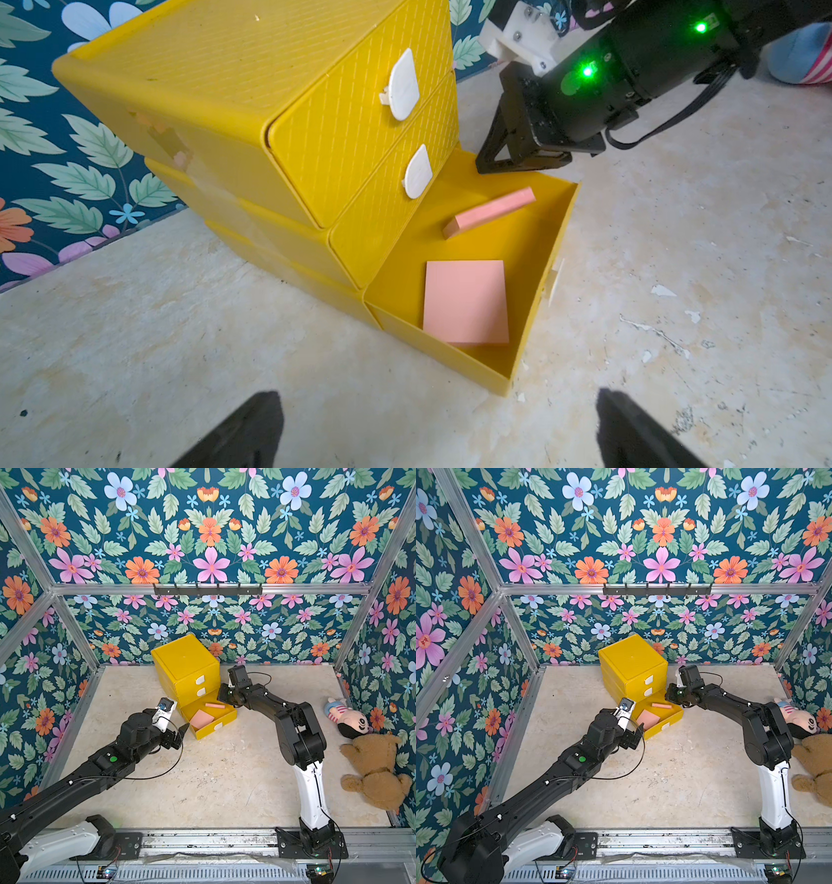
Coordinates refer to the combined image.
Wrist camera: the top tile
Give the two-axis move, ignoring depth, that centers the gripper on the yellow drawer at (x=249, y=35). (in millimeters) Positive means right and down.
-121, -89
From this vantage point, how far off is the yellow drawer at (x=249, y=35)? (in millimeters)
209
